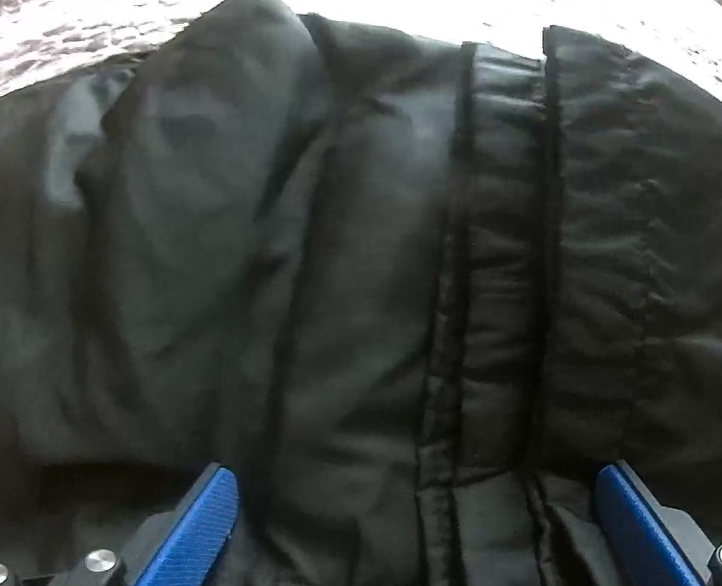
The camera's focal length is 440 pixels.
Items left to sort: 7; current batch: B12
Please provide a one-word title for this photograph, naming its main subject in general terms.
Garment

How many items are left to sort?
7 items

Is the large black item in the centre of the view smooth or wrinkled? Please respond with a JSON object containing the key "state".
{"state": "wrinkled"}

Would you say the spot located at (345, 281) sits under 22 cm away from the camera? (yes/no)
yes

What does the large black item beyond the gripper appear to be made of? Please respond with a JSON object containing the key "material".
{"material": "fabric"}

